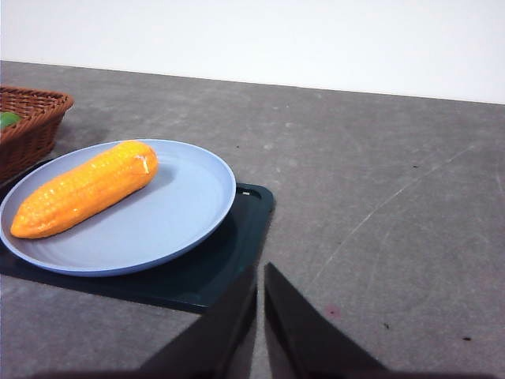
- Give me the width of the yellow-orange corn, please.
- around 43 millimetres
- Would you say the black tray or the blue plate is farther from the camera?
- the blue plate
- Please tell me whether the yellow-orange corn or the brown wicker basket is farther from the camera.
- the brown wicker basket
